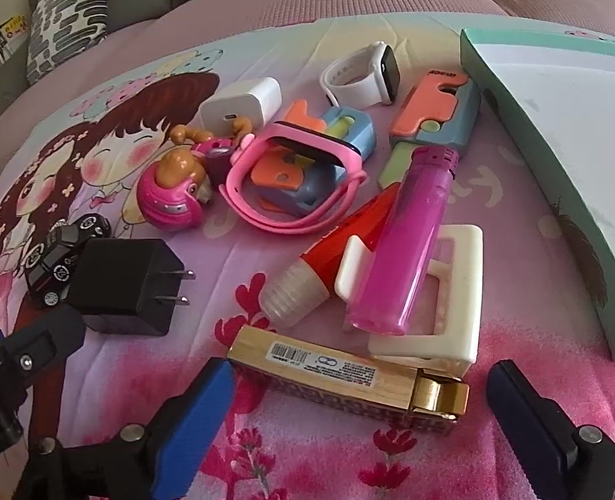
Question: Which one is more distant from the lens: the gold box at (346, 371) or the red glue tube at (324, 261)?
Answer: the red glue tube

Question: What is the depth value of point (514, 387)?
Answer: approx. 8.0 cm

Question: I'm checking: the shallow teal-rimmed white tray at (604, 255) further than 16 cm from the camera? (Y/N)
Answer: N

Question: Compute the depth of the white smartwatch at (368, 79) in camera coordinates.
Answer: approx. 18.8 cm

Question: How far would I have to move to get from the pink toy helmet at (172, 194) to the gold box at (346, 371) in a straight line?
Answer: approx. 11.6 cm

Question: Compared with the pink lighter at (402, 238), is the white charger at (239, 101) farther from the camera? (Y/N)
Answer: Y

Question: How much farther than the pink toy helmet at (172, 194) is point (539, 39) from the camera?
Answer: approx. 2.7 cm

